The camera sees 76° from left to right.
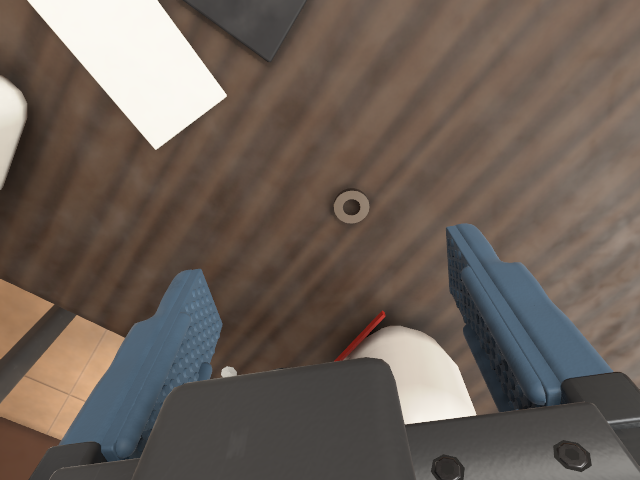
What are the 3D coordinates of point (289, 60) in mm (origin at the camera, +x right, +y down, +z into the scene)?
(-30, -175, 400)

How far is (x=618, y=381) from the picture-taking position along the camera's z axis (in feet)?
0.254

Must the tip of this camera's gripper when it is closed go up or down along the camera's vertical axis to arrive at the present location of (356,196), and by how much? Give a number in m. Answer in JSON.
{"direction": "up", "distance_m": 0.063}

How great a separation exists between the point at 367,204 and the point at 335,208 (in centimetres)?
3.6

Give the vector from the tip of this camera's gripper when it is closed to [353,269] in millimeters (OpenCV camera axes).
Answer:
(39, 22, 352)

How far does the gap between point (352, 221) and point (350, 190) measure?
0.123ft

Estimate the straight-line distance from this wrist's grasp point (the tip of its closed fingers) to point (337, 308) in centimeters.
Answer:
38.8

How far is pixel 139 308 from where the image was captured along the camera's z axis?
1.777 ft

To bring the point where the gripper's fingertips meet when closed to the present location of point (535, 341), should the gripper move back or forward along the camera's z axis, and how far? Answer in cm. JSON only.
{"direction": "back", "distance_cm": 6.6}

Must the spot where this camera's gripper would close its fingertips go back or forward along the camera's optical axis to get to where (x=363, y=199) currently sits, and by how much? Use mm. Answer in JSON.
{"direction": "forward", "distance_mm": 300}

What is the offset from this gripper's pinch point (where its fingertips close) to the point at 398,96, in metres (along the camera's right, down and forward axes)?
(0.077, -0.160, 0.257)

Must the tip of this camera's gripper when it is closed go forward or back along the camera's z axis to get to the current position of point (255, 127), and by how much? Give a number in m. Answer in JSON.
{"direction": "forward", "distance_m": 0.273}

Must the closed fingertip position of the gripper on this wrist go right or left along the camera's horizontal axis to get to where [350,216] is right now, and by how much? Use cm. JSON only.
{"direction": "right", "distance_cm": 3.2}

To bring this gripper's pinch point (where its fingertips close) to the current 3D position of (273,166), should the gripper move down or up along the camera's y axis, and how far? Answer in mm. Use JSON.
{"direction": "up", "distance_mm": 95}

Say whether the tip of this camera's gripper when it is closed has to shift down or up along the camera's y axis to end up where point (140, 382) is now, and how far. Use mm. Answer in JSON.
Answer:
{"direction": "down", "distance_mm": 22}

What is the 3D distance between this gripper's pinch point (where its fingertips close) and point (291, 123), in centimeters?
30.5

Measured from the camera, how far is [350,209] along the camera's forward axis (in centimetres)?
47.2

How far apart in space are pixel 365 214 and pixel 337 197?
0.038 meters

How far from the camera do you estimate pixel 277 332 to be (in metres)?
0.557

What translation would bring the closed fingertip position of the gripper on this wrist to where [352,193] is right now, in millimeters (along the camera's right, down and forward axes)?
(33, -66, 297)
